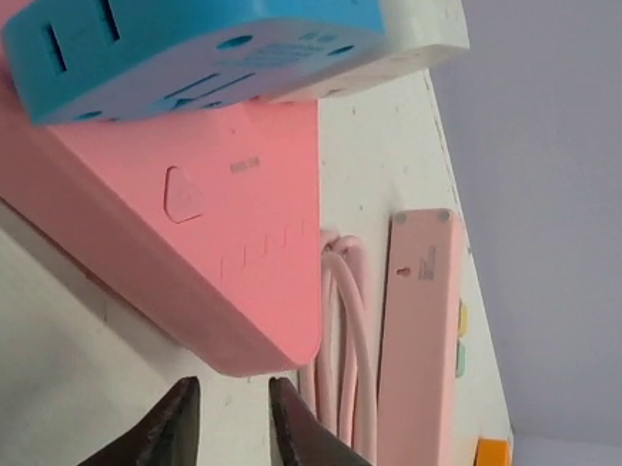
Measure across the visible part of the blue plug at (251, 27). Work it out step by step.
Actual size ≈ 7.1 cm
Edge pixels: (3, 39), (386, 21)
Size in the image = sqrt((386 - 3)^2 + (39 - 21)^2) = 383 px
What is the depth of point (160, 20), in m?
0.08
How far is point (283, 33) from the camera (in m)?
0.09
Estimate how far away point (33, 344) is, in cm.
14.6
